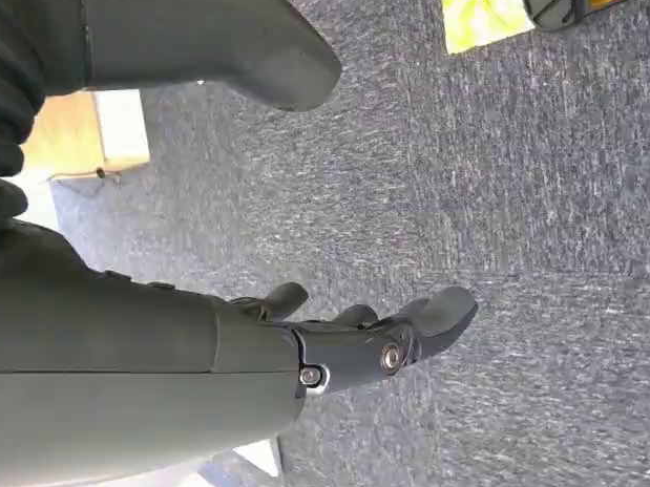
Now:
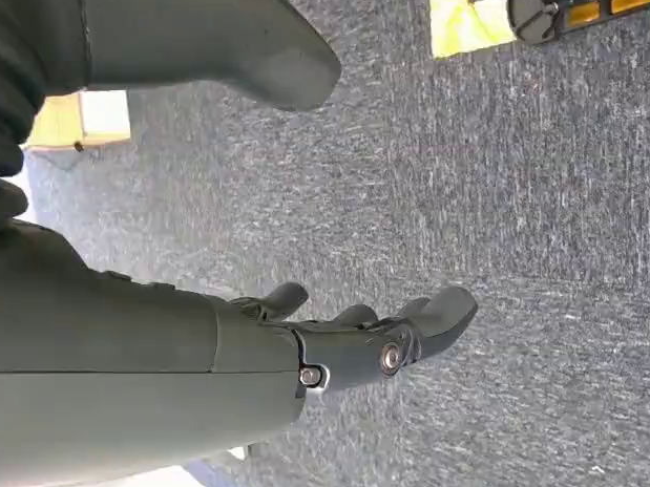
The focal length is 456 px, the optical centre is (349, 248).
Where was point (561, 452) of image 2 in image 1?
[611, 456]
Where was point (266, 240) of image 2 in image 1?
[288, 253]
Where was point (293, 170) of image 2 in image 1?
[312, 180]
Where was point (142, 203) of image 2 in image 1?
[164, 224]
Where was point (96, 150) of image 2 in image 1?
[117, 175]
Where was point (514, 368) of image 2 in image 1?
[554, 369]
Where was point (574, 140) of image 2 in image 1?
[603, 125]
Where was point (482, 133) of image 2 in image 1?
[504, 127]
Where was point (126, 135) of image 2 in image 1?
[146, 159]
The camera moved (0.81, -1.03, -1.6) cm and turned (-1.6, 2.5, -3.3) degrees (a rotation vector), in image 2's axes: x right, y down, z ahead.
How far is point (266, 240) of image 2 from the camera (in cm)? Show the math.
Same point in image 1: (288, 253)
Lens distortion: small
Without the rotation = (288, 253) rotated by (1.6, -2.5, 3.3) degrees = (268, 236)
Shift in y = 236 - 240 = -4 px, too small to triangulate
Depth by eye ~ 108.2 cm
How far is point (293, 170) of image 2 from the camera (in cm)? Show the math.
Same point in image 1: (312, 180)
Lens distortion: small
Without the rotation = (312, 180) rotated by (1.6, -2.5, 3.3) degrees = (296, 164)
Shift in y = 164 - 170 = -6 px, too small to triangulate
Depth by eye ~ 97.4 cm
